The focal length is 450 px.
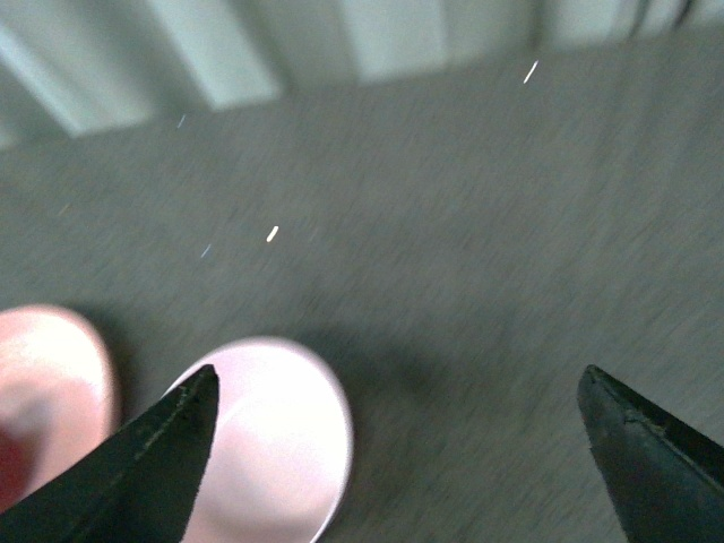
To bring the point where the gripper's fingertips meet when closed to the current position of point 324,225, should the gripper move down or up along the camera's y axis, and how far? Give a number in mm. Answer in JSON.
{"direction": "up", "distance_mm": 61}

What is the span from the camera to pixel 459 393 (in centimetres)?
25.1

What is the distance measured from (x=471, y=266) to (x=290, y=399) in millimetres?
140

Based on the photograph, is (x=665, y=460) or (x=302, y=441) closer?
(x=665, y=460)

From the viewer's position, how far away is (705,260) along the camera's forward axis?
0.26 metres

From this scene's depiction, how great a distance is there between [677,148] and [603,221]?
3.10 inches

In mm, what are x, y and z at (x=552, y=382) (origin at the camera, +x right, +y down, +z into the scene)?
(103, 57, 242)

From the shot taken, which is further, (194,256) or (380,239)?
(194,256)

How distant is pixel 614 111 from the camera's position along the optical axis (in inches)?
13.02

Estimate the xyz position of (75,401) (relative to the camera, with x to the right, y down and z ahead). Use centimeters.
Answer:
(-19.5, 8.4, 30.3)

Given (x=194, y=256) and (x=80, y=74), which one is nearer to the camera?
(x=194, y=256)

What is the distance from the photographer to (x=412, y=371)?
0.26 metres

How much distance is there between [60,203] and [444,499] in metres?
0.45

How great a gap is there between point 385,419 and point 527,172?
0.20 metres

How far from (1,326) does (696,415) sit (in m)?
0.46

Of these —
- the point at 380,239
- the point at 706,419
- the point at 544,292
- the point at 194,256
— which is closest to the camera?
the point at 706,419

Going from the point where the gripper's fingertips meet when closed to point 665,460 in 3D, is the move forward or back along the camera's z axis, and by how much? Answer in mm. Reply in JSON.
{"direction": "back", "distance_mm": 26}

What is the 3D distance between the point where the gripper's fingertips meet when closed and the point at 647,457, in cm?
4.9

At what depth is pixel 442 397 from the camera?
0.827 ft

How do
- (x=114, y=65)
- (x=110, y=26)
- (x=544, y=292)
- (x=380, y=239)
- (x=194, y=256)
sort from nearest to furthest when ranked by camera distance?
(x=544, y=292) < (x=380, y=239) < (x=194, y=256) < (x=110, y=26) < (x=114, y=65)

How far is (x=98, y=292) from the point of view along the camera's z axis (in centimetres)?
36.2

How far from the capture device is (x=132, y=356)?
318 millimetres

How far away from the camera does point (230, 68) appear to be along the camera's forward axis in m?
0.45

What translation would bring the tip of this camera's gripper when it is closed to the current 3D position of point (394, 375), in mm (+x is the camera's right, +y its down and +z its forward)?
(11, 35, 165)

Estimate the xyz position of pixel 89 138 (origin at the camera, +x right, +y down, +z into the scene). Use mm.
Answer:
(-302, -154, 495)

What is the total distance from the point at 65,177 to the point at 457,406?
1.505ft

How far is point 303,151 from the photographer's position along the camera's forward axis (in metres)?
0.39
